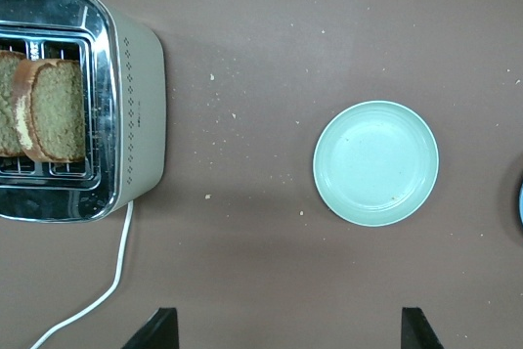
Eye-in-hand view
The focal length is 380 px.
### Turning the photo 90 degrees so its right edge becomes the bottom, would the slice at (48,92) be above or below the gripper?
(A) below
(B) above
B

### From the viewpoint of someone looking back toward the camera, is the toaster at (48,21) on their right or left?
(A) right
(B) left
A

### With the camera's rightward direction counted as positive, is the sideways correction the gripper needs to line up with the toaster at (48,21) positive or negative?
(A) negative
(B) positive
A

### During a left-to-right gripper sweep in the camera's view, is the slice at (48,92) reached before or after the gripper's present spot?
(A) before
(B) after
A

